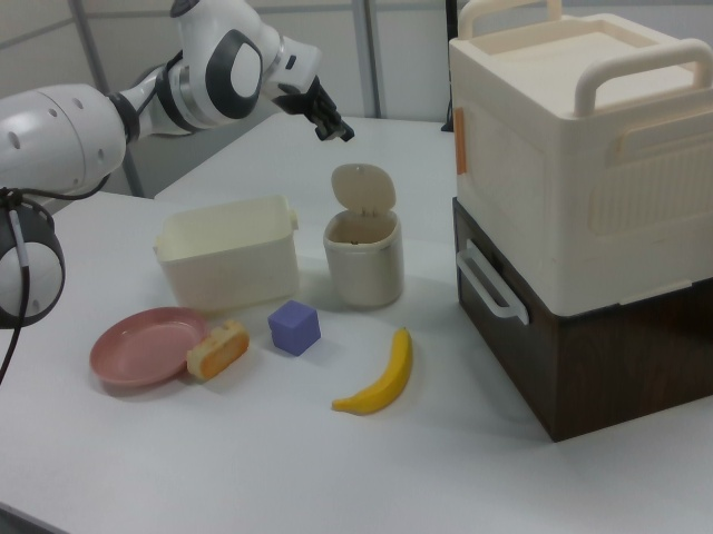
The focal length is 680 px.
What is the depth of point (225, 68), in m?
0.85
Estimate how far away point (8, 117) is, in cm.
63.8
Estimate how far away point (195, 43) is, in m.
0.86
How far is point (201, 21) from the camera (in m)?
0.85
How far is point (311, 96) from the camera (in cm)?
101.2
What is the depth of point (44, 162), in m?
0.65
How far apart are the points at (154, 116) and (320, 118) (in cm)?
25.5
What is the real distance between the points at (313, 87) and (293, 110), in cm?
4.6
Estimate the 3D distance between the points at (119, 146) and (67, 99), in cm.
6.9
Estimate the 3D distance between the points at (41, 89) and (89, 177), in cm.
9.7
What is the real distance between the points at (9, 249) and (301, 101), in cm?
53.2
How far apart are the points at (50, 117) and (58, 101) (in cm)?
2.2
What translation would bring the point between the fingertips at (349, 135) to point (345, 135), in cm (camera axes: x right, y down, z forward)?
-0.5, 0.4, -2.1
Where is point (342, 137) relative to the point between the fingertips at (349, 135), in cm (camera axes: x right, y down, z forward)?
-1.1, 0.7, -1.9
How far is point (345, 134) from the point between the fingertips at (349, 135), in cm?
2.4
